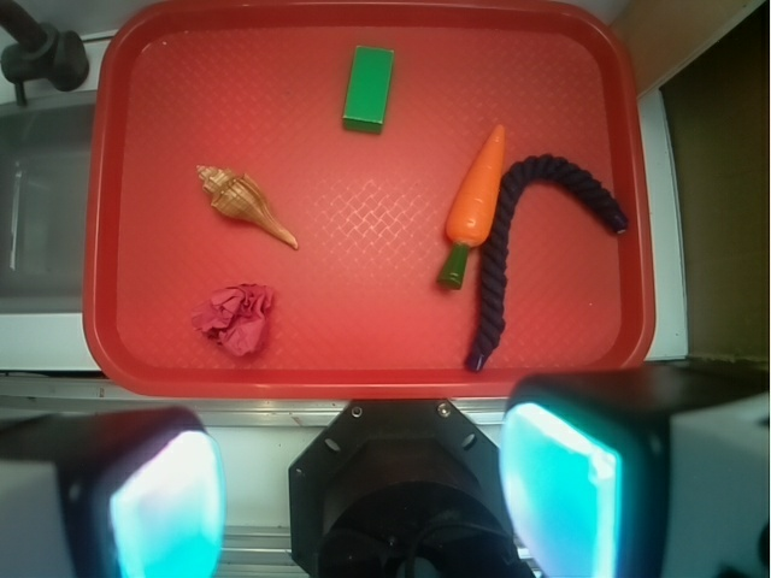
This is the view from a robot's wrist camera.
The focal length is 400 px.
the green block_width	3.0 cm
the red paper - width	4.3 cm
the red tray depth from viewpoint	28.3 cm
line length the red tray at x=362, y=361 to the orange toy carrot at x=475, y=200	13.7 cm
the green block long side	6.3 cm
